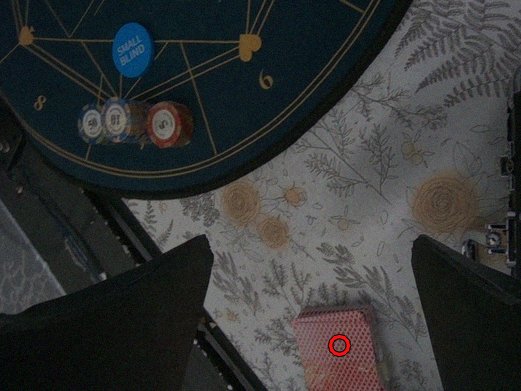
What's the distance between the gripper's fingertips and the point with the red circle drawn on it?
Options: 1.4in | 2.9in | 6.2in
6.2in
